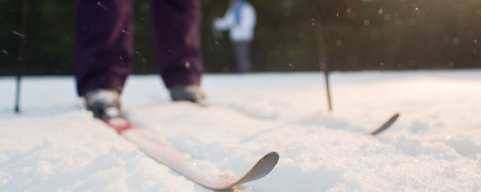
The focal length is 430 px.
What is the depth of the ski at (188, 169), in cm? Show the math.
Opposite edges: (103, 121), (278, 158)
Physical size ≈ 39.6 cm
Size in the image = √((278 − 103)² + (158 − 121)²) = 179 px
Distance from the camera = focal length × physical size ÷ size in the image = 430 × 39.6 ÷ 179 = 95.1 cm
